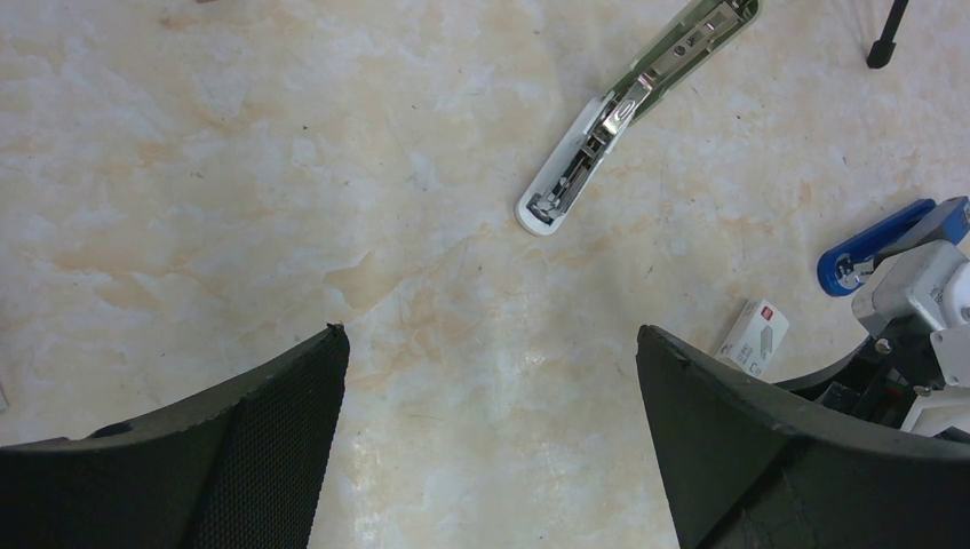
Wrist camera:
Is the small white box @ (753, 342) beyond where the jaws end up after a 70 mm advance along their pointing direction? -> yes
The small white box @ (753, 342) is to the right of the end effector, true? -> yes
